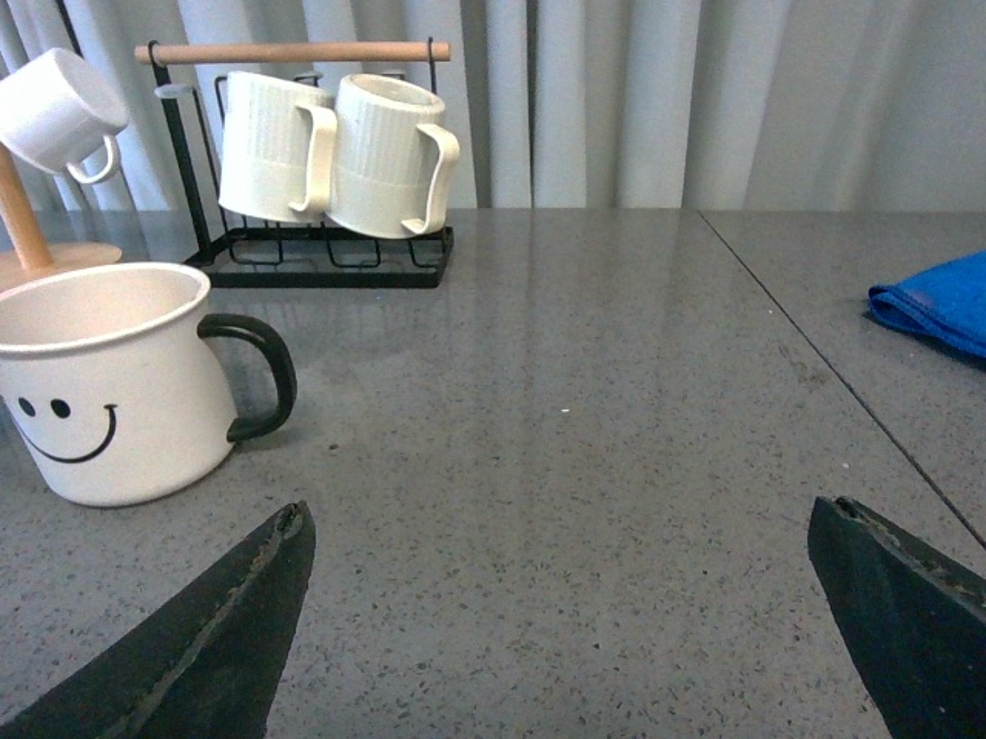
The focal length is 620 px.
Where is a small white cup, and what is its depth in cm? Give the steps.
Location: (63, 114)
Edge pixels: (45, 170), (81, 57)
Apparent size = √((81 - 45)² + (170 - 57)²) = 119 px
Real size ≈ 9.5 cm
Distance from the camera = focal length × real size / apparent size = 620 × 9.5 / 119 = 49.5 cm
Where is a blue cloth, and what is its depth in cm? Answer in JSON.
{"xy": [940, 304], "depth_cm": 41.1}
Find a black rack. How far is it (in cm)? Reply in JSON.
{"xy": [254, 254], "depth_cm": 58.6}
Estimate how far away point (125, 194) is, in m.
0.746
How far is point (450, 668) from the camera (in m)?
0.210
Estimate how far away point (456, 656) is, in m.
0.214
